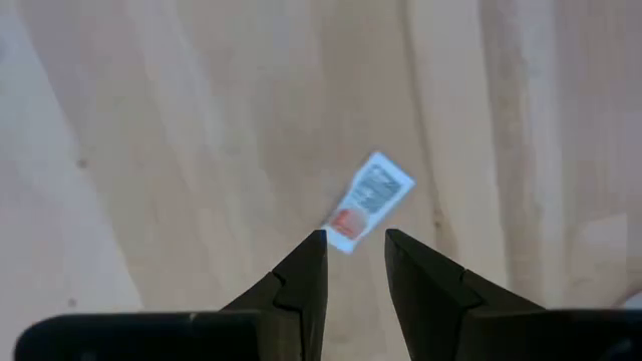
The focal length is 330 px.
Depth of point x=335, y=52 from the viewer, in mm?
around 176 millimetres
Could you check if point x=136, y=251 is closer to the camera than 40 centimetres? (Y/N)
Y
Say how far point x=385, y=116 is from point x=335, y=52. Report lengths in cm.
around 4.5 centimetres
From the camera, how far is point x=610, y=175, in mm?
around 217 millimetres
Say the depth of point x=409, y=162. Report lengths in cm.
around 19.6 centimetres
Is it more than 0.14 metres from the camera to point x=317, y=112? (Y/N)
Y
